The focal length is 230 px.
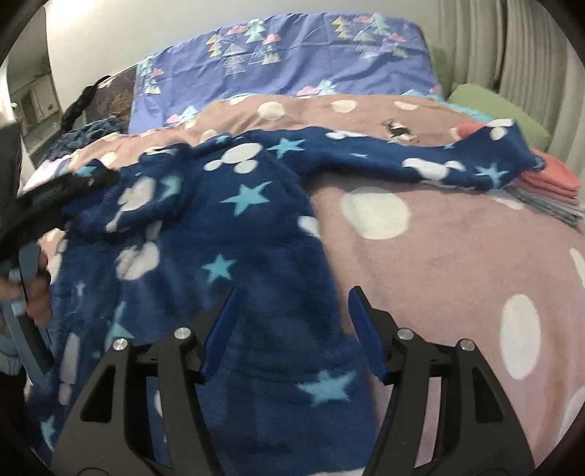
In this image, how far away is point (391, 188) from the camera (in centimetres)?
21.6

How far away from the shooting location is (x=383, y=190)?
214 mm

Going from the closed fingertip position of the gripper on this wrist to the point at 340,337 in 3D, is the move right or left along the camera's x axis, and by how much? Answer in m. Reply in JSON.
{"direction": "right", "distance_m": 0.025}

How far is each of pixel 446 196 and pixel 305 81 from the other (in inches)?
33.61

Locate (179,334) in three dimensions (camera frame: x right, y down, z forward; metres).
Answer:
(-0.044, 0.040, 0.072)

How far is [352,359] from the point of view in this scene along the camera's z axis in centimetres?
10.1

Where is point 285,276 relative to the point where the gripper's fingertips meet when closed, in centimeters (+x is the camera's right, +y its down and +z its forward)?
(-0.6, -0.6, 1.9)

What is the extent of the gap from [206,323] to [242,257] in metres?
0.084

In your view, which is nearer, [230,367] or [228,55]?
[230,367]

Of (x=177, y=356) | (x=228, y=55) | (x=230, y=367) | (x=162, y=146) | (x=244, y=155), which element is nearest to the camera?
(x=177, y=356)

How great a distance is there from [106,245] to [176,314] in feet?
0.517

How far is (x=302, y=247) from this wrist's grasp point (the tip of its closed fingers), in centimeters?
4.4

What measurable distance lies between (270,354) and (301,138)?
0.885ft

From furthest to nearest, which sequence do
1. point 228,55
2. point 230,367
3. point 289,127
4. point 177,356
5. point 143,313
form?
point 228,55 → point 289,127 → point 143,313 → point 230,367 → point 177,356

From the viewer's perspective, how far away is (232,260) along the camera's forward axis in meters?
0.163

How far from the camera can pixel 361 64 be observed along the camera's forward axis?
0.751 metres

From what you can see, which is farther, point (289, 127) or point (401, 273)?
point (289, 127)

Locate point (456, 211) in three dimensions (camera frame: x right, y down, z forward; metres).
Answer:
(0.167, -0.021, 0.184)

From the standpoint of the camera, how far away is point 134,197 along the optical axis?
24.1cm

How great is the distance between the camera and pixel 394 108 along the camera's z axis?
517mm

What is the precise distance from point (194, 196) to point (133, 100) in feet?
3.525

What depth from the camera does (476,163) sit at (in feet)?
0.728

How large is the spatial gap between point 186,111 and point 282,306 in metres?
1.028

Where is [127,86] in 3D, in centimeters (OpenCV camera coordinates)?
(-89.3, -78.1, 76.5)

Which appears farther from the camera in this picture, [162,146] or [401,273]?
[162,146]

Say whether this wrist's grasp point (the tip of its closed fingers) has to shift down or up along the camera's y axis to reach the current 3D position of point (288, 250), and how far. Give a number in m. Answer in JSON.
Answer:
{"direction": "up", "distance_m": 0.022}

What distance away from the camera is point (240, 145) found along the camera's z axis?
314 mm
